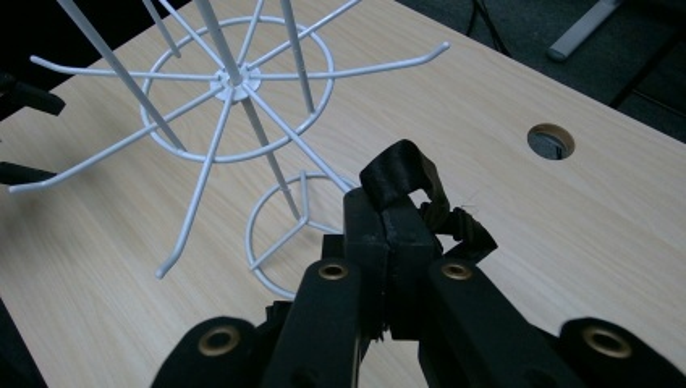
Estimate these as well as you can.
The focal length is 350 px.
At what distance from the camera does pixel column 151, row 251 appear? Tell me briefly.
0.36 metres or so.
Please tell me the depth of pixel column 605, row 206 as seen from the camera. Tell me briefly.
Somewhere near 0.35 metres.
What's the range from the camera to the black strap? Tell me briefly.
Its depth is about 0.09 metres.
